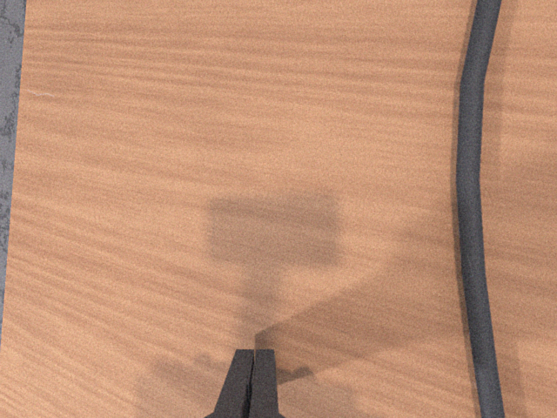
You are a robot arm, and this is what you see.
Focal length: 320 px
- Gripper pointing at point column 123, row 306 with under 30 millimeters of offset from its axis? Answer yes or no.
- no
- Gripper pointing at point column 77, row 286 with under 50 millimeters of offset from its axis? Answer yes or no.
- no
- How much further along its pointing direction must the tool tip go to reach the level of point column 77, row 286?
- around 41 millimeters
